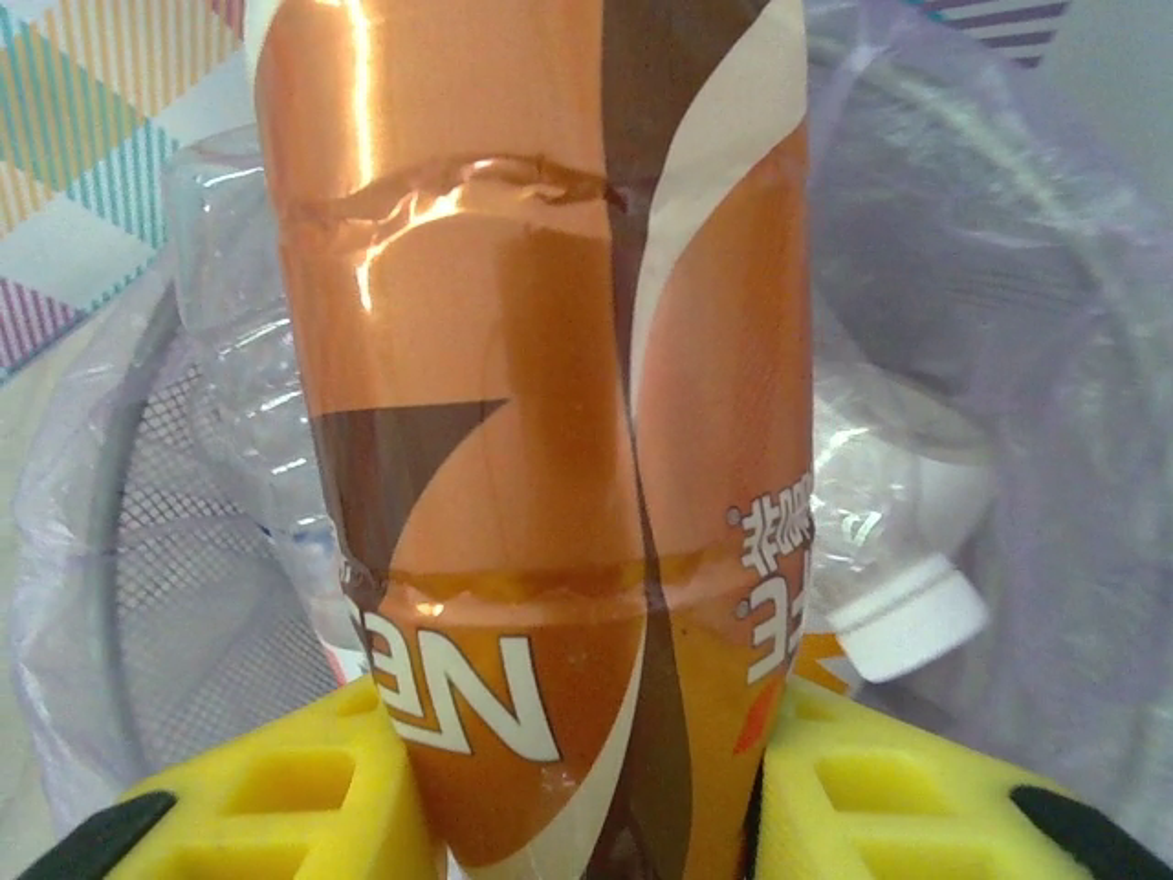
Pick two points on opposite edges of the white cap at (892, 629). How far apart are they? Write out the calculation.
Physical size ≈ 3.2 cm
Opposite edges: (850, 656), (969, 583)
Size in the image = sqrt((969 - 850)^2 + (656 - 583)^2) = 140 px
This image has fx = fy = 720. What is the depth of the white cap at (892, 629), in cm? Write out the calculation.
Distance = focal length * physical size / size in the image = 720 * 3.2 / 140 = 16.5 cm
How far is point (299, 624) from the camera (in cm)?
23.7
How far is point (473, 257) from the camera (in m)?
0.06
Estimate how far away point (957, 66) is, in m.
0.15
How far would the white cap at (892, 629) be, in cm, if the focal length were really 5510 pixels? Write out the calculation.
Distance = focal length * physical size / size in the image = 5510 * 3.2 / 140 = 125.9 cm
